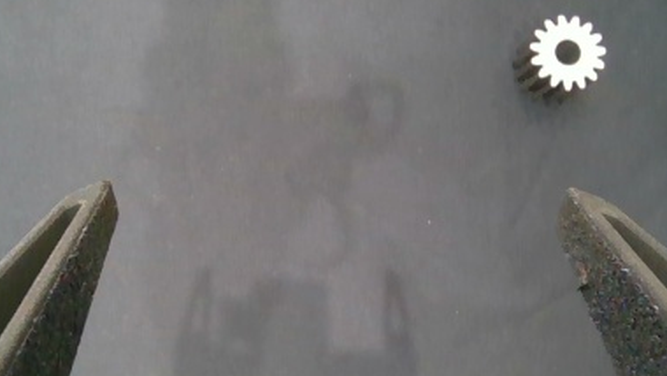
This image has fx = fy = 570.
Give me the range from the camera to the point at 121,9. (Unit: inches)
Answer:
Depth: 13.2in.
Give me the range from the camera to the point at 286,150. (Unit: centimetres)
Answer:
Depth: 33.6cm.
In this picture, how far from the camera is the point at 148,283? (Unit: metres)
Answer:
Depth: 0.317m.
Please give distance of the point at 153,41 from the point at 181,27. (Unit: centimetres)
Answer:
Roughly 1.9cm.
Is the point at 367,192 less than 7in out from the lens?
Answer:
no
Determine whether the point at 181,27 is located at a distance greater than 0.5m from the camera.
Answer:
no
